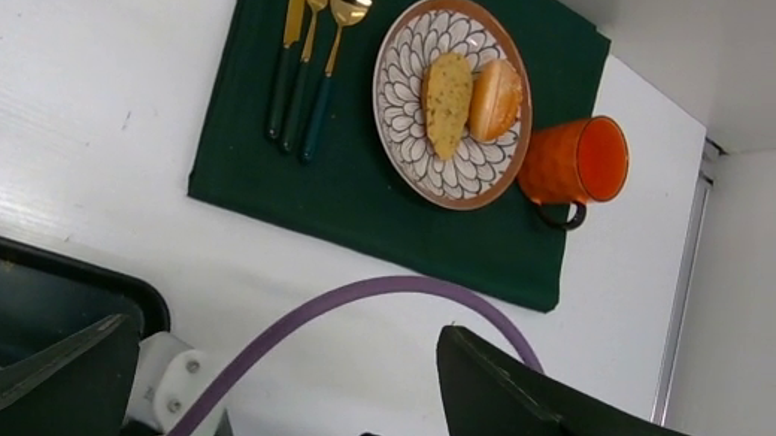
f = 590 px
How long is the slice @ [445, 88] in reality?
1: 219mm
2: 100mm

2

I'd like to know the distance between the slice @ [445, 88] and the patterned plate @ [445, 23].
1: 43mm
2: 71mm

2

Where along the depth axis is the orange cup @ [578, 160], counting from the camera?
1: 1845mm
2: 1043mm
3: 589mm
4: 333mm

3

